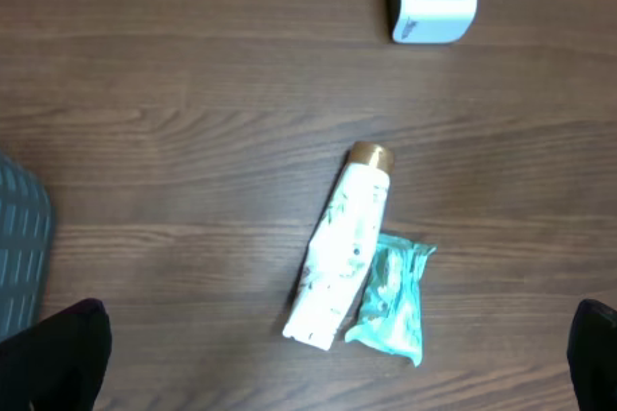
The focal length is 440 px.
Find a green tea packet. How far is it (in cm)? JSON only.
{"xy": [388, 330], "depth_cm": 42.5}
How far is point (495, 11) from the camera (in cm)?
56.0
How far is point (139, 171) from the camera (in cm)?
45.3
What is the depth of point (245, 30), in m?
0.503
